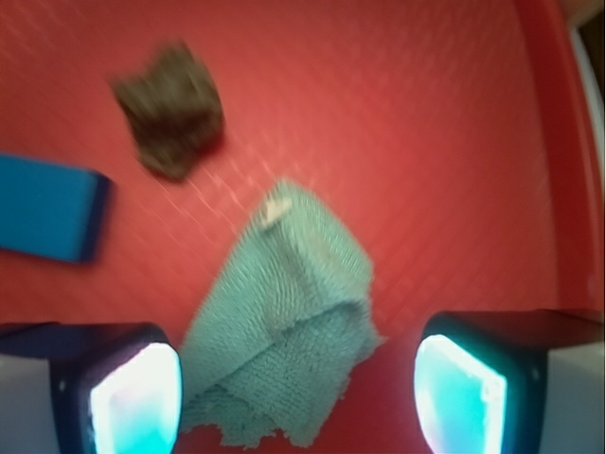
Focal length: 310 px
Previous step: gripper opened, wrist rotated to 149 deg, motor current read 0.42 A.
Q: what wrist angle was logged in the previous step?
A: 149 deg
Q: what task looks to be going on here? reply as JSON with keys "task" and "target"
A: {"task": "apparently reaching to pick up or handle an item", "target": "pale teal ribbed cloth"}
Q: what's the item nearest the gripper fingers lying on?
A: The pale teal cloth is lying on a red textured surface.
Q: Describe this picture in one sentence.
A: A wrist-camera view of a red textured surface with a folded pale teal cloth, a blue block and a crumpled brownish object, with two gripper fingers at the bottom edge.
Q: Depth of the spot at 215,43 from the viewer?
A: Approx. 11.3 cm
